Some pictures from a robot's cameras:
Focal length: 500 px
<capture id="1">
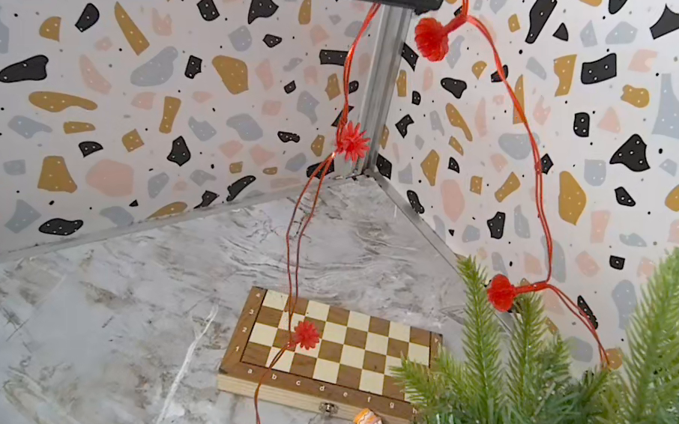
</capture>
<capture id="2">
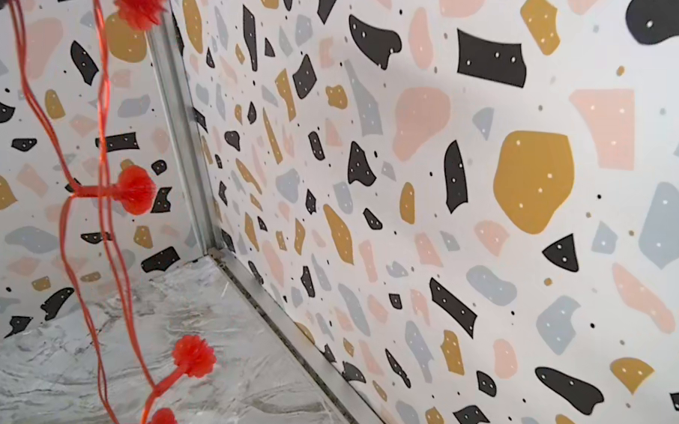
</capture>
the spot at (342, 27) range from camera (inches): 16.1
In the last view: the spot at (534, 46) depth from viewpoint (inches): 10.6
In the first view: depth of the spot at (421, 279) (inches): 28.2
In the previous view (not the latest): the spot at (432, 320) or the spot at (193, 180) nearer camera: spot at (432, 320)
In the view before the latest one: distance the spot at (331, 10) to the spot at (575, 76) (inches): 13.9
